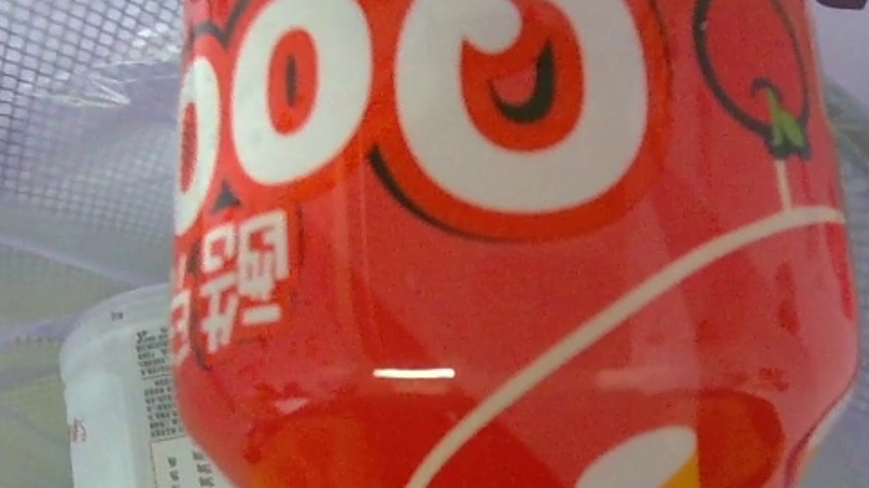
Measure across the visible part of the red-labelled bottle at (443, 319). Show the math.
Real span ≈ 7.4 cm
Opposite edges: (172, 319), (855, 319)
Span in the image = 855 - 172 = 683 px
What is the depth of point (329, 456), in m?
0.064
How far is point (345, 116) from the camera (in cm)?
6.3
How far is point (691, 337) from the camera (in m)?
0.066
